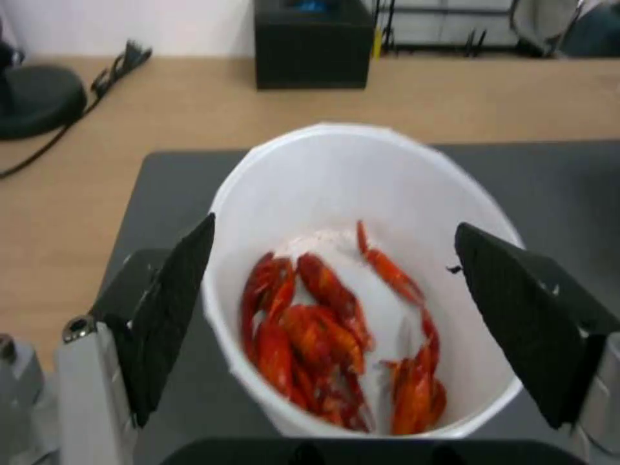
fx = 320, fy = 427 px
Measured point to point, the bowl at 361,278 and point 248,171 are 137 millimeters apart.
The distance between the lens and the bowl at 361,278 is 318 millimeters.
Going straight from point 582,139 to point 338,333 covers 553 millimeters.
